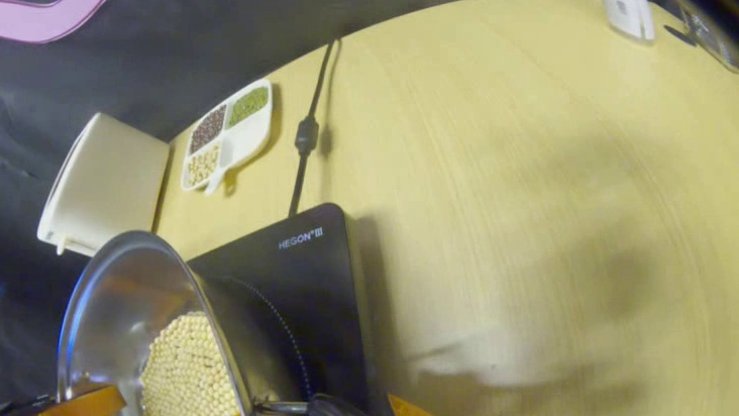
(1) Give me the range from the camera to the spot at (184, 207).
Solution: 37 centimetres.
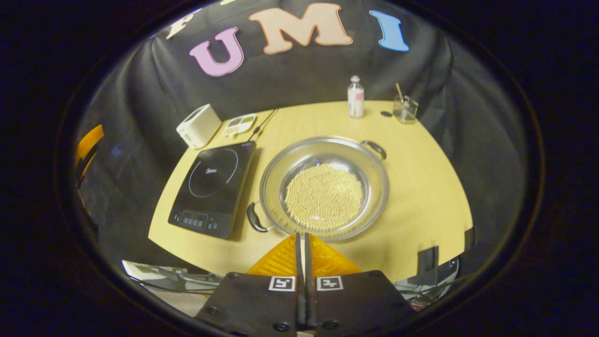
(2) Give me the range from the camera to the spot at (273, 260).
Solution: 9 centimetres.
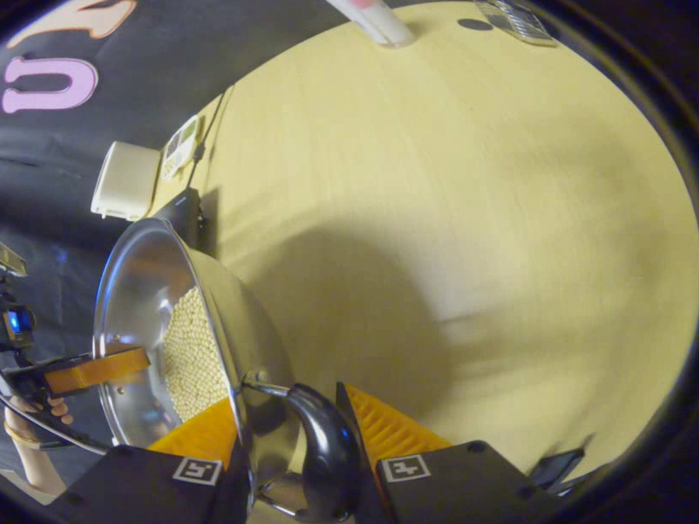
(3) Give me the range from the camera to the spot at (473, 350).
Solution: 20 centimetres.
